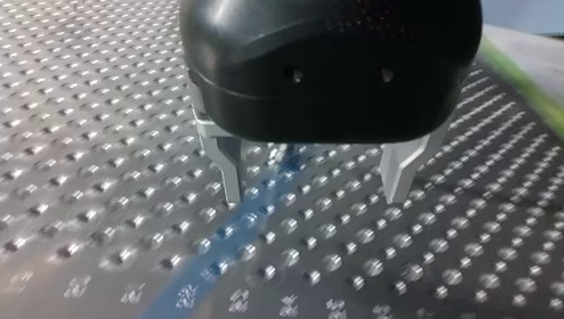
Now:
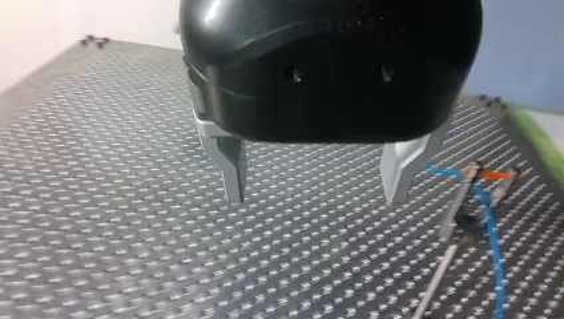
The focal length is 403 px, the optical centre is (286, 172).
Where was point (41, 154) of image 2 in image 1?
out of view
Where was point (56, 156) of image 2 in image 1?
out of view
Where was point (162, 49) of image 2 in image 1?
out of view
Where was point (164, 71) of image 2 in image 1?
out of view
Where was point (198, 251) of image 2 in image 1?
out of view
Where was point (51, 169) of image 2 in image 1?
out of view
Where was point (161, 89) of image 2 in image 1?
out of view
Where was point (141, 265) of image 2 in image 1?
out of view
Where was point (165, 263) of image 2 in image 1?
out of view
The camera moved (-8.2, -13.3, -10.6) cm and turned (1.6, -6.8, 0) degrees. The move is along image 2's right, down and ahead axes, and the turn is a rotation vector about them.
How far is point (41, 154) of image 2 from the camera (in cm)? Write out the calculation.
Match in image 1: out of view, so can't triangulate
Depth by eye: about 47.1 cm
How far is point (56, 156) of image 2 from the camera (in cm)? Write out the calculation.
Match in image 1: out of view, so can't triangulate
Depth by eye: about 47.3 cm
